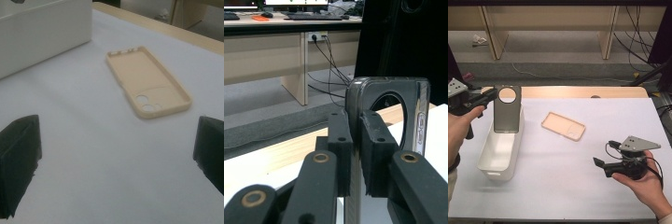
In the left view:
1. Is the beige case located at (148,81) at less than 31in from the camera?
Yes
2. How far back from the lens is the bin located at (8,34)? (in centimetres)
29.5
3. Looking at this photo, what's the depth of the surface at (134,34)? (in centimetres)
44.7
